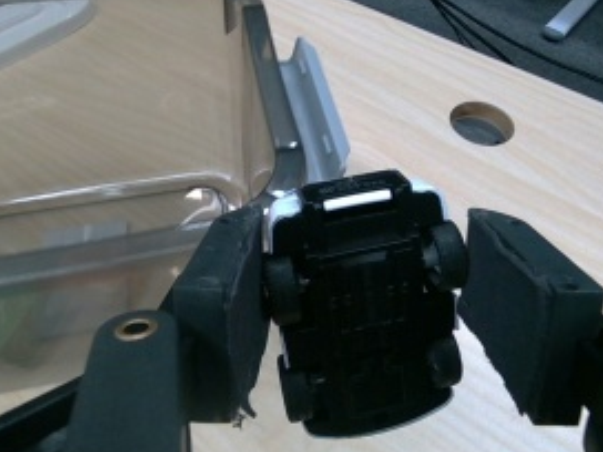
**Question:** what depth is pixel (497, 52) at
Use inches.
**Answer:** 57.1 in

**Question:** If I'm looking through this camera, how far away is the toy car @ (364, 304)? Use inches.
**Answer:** 3.7 in

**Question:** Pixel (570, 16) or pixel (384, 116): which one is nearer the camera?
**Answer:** pixel (384, 116)

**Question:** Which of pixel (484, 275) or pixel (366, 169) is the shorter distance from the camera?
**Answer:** pixel (484, 275)

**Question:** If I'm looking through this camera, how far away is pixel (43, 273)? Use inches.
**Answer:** 5.5 in

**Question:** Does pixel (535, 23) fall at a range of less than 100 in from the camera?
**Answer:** yes

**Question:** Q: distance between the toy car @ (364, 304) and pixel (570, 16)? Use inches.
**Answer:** 70.8 in

